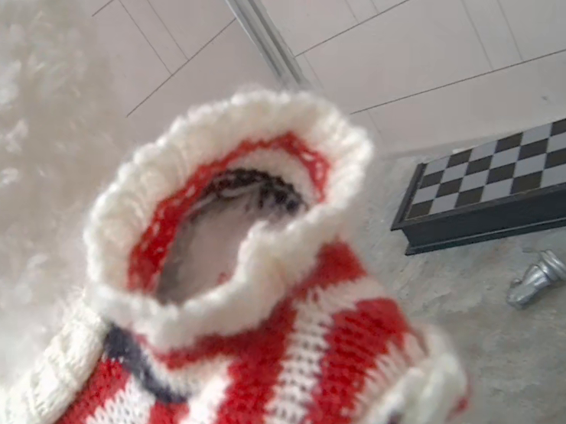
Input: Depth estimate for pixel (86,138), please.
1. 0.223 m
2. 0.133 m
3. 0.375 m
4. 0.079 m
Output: 2
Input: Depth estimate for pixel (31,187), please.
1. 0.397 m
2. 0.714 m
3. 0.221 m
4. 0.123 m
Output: 4
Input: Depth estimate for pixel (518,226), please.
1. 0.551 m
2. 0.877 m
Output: 1
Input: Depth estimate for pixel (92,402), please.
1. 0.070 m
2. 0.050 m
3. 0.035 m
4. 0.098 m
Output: 4
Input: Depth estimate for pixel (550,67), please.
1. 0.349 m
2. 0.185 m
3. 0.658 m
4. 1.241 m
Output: 3
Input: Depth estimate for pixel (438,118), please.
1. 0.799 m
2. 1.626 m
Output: 1
